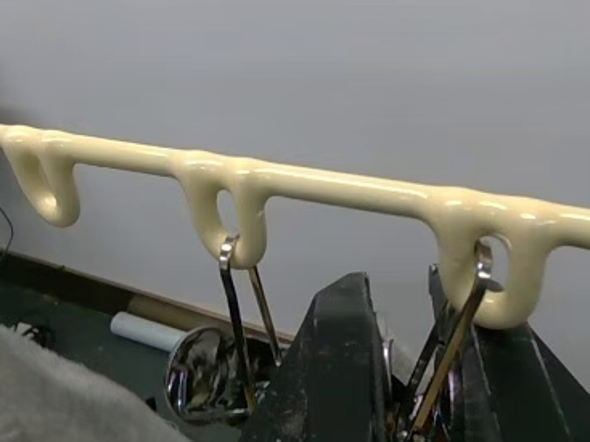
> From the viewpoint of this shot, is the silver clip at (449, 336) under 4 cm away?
No.
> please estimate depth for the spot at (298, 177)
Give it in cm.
Estimated at 9.1 cm.
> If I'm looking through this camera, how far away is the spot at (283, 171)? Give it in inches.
Looks like 3.6 in.
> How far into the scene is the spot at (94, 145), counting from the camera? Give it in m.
About 0.109 m.
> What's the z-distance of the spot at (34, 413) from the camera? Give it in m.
Estimated at 0.131 m.
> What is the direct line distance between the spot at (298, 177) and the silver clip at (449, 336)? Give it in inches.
Estimated: 1.2 in.
